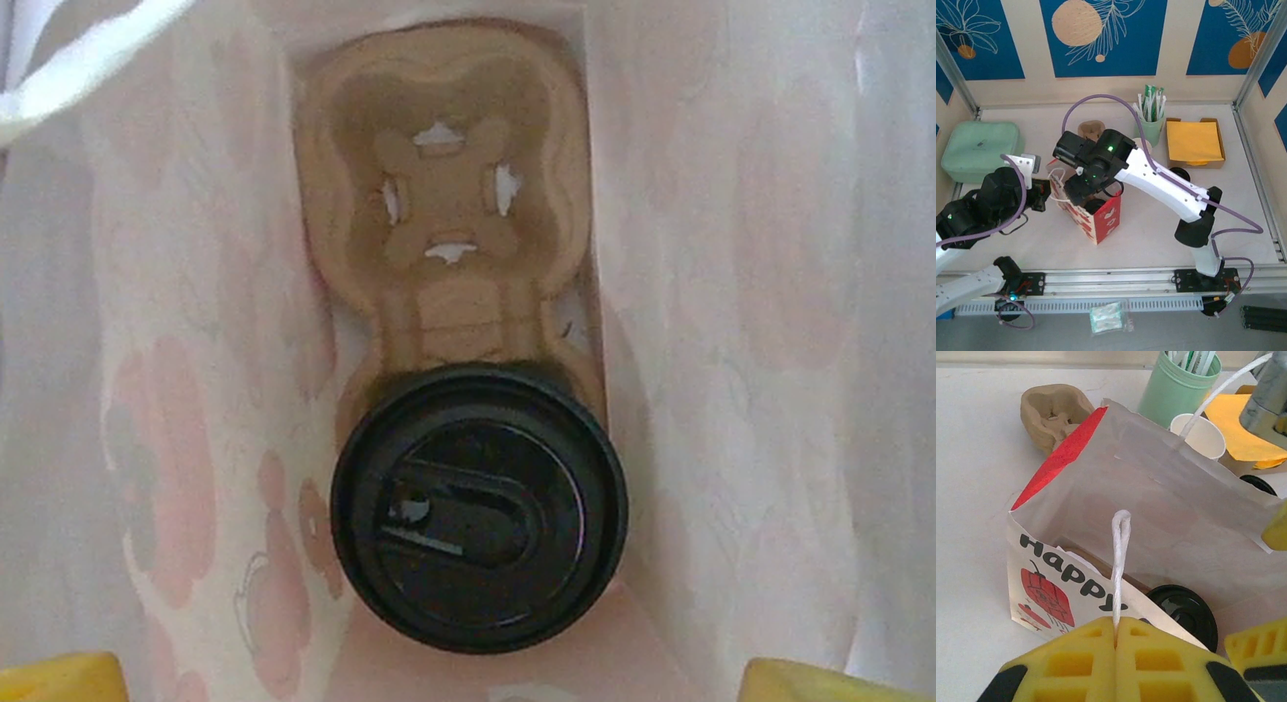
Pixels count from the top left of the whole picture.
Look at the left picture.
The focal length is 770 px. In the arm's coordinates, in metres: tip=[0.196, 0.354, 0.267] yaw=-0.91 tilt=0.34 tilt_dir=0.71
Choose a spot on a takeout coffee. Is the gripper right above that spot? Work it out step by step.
Takeout coffee: pixel (481, 507)
Spot straight below the gripper: (440, 482)
Gap right in the picture ≈ 0.011 m
Gap up in the picture ≈ -0.007 m
Picture right, in the arm's axes = (cos(yaw), sin(yaw)) = (cos(-0.91), sin(-0.91)) = (0.614, -0.790)
Picture up, in the arm's axes = (-sin(yaw), cos(yaw)) = (0.790, 0.614)
Move = gap right · picture right + gap up · picture up = 0.011 · (0.614, -0.790) + (-0.007) · (0.790, 0.614) = (0.001, -0.013) m
Goal = tip + move = (0.196, 0.354) + (0.001, -0.013) = (0.197, 0.341) m
Length of the move = √(0.001² + (-0.013)²) = 0.013 m
Lined up (within 0.02 m)? 0.013 < 0.02, so yes
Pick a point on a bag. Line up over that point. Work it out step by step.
Bag: pixel (202, 459)
Spot straight below the gripper: (440, 482)
Gap right in the picture ≈ -0.051 m
Gap up in the picture ≈ 0.016 m
Picture right, in the arm's axes = (cos(yaw), sin(yaw)) = (cos(-0.91), sin(-0.91)) = (0.614, -0.790)
Picture up, in the arm's axes = (-sin(yaw), cos(yaw)) = (0.790, 0.614)
Move = gap right · picture right + gap up · picture up = -0.051 · (0.614, -0.790) + 0.016 · (0.790, 0.614) = (-0.019, 0.050) m
Goal = tip + move = (0.196, 0.354) + (-0.019, 0.050) = (0.177, 0.404) m
Length of the move = √((-0.019)² + 0.050²) = 0.053 m
Lined up to begin with (within 0.02 m)? 0.053 ≥ 0.02, so no
